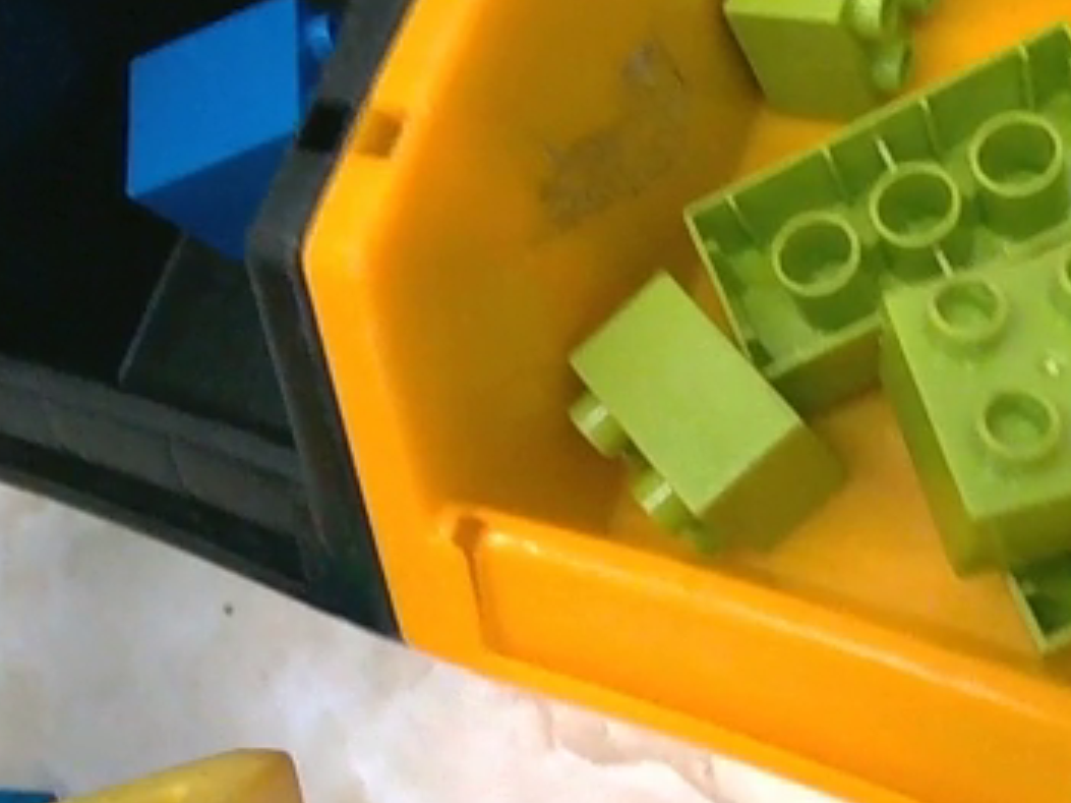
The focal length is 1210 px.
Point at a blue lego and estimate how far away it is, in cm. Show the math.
Pixel: (218, 99)
Endpoints: (163, 215), (253, 4)
Size in the image = sqrt((253 - 163)**2 + (215 - 4)**2) = 229 px
True size ~ 4.3 cm
Depth = focal length * true size / size in the image = 1210 * 4.3 / 229 = 22.7 cm
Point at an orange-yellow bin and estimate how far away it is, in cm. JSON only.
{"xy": [523, 77], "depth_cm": 15.3}
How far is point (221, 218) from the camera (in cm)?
23.1
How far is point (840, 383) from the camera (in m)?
0.180
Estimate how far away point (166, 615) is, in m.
0.228
